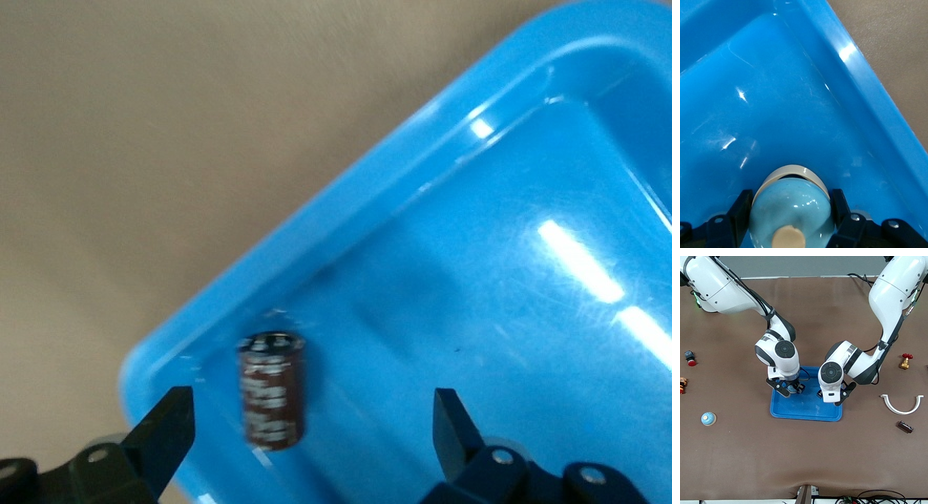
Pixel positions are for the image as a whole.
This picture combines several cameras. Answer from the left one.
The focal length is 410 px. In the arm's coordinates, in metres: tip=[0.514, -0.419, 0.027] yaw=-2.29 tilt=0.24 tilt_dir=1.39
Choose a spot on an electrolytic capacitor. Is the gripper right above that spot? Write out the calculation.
Electrolytic capacitor: pixel (271, 389)
Going straight down, the gripper lands at: (330, 374)
Offset right in the picture: about -0.019 m
Offset up in the picture: about 0.006 m (measured in the arm's xy plane; from this camera angle, the point appears below the landing spot)
Picture right, in the arm's axes = (cos(yaw), sin(yaw)) = (cos(-2.29), sin(-2.29)) = (-0.659, -0.752)
Picture up, in the arm's axes = (-sin(yaw), cos(yaw)) = (0.752, -0.659)
Move = offset right * picture right + offset up * picture up = -0.019 * (-0.659, -0.752) + 0.006 * (0.752, -0.659) = (0.017, 0.010) m
Goal = tip + move = (0.514, -0.419) + (0.017, 0.010) = (0.531, -0.409) m
Distance to move = sqrt(0.017^2 + 0.010^2) = 0.01972 m
Lined up (within 0.02 m)? 0.01972 < 0.02, so yes
